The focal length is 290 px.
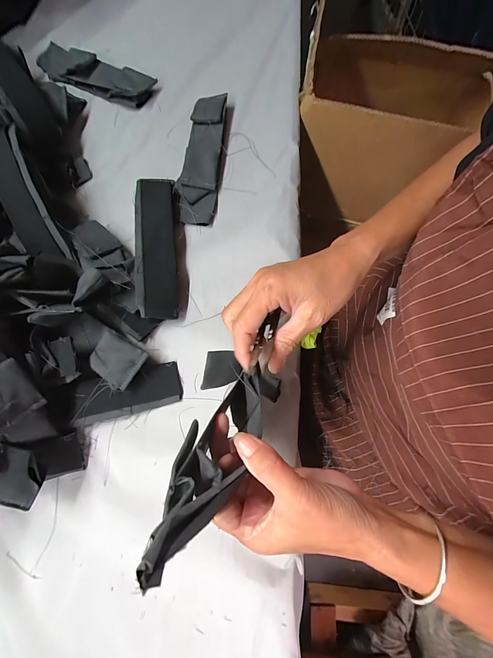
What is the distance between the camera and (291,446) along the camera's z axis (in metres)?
0.29

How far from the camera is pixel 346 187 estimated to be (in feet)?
1.59

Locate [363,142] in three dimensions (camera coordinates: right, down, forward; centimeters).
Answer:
(16.9, -26.9, 41.2)

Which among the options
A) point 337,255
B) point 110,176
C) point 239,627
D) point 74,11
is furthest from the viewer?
point 74,11

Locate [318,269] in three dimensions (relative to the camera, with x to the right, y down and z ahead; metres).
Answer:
(0.056, -0.047, 0.223)

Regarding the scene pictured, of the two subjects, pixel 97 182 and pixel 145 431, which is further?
pixel 97 182

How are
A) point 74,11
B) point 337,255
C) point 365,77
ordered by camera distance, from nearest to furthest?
point 337,255 < point 74,11 < point 365,77

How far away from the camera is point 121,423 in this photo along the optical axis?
0.31 m

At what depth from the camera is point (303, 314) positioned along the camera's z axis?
227 millimetres

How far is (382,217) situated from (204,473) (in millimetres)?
257

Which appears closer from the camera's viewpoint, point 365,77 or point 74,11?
point 74,11

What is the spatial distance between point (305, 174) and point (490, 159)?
15.61 inches

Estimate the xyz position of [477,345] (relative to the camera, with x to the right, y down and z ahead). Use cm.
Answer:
(14.8, 1.0, 18.3)

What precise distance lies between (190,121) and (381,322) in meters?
0.36

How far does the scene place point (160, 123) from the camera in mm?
401

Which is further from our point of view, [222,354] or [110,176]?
[110,176]

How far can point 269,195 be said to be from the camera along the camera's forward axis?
371 mm

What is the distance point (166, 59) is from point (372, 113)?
39.9 centimetres

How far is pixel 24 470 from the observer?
261 mm

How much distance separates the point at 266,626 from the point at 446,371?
0.27 metres

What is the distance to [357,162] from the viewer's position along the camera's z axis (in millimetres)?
441

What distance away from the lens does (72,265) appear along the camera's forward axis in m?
0.31

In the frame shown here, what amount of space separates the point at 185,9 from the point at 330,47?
303 mm
